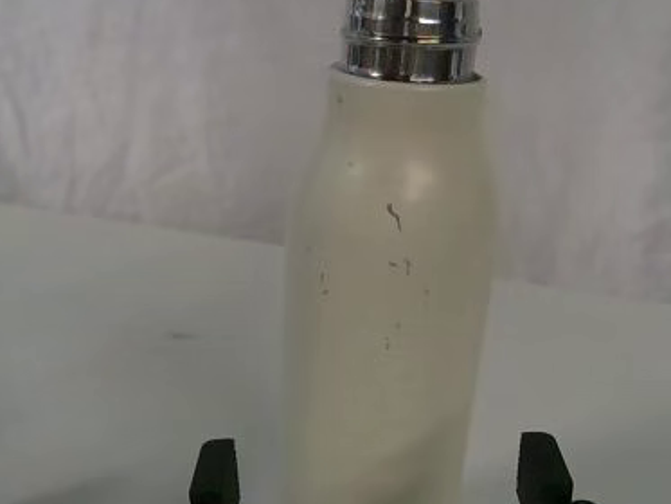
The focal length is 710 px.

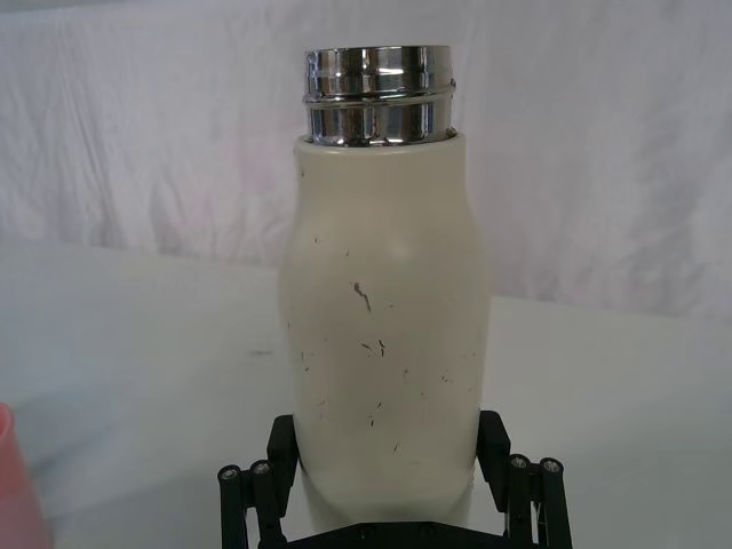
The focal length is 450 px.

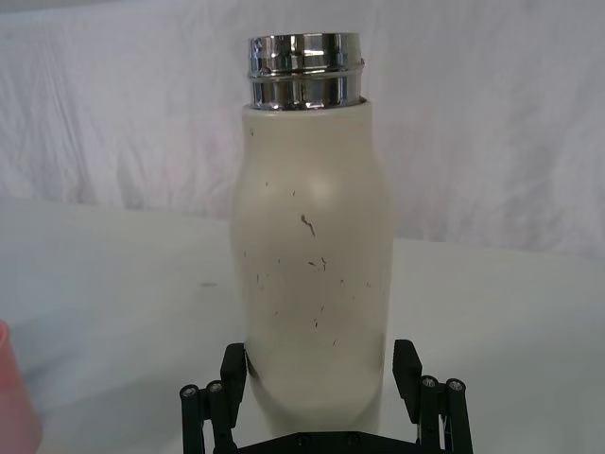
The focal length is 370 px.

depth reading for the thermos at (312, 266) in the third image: 125 mm
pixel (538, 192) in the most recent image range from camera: 469 mm
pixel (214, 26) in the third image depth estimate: 516 mm
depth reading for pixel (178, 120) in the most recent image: 597 mm
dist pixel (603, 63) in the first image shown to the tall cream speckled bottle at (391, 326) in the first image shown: 433 mm
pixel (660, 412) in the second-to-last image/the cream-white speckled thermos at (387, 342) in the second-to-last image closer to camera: the cream-white speckled thermos at (387, 342) in the second-to-last image
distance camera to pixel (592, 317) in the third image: 326 mm
